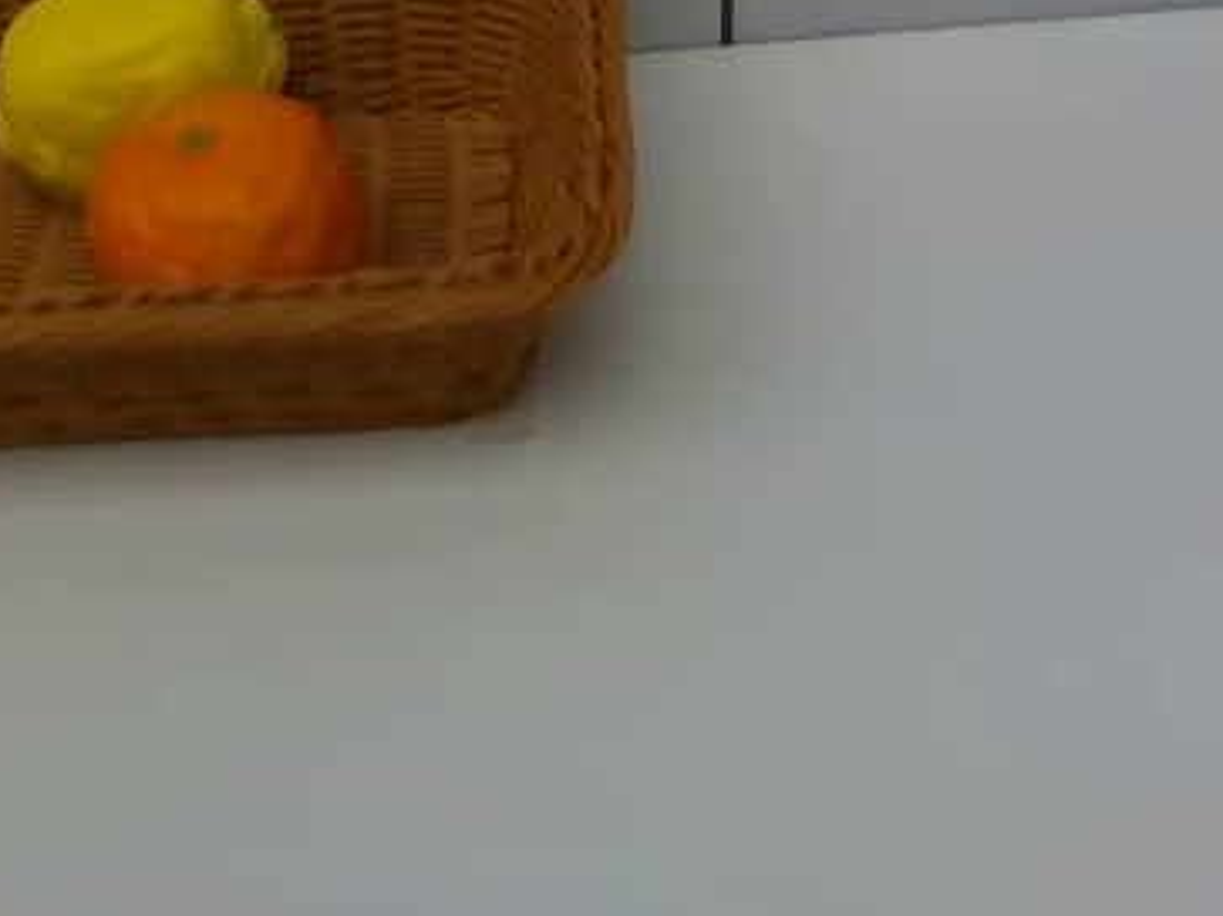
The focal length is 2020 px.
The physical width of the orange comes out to 0.070 metres.
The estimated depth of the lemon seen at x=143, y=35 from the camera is 0.567 metres.
